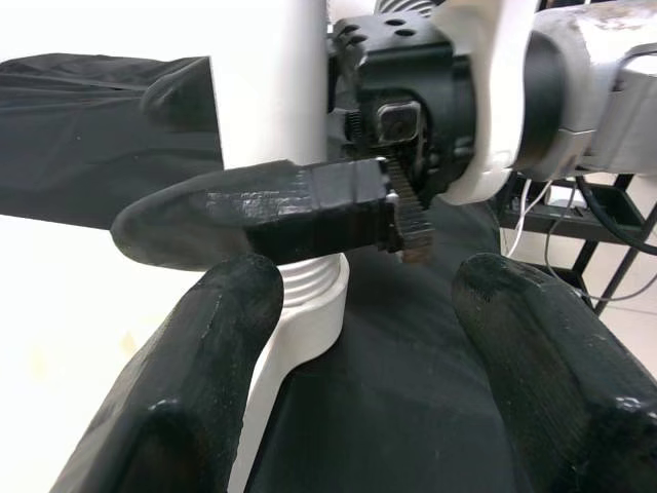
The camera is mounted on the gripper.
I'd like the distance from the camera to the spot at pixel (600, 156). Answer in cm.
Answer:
13.7 cm
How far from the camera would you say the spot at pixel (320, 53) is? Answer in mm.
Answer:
134 mm
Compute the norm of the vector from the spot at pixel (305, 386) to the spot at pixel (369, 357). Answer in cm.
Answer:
3.7 cm
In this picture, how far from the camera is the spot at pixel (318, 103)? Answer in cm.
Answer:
14.1 cm
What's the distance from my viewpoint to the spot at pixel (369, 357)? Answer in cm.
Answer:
22.3 cm
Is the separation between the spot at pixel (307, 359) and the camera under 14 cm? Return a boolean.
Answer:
False
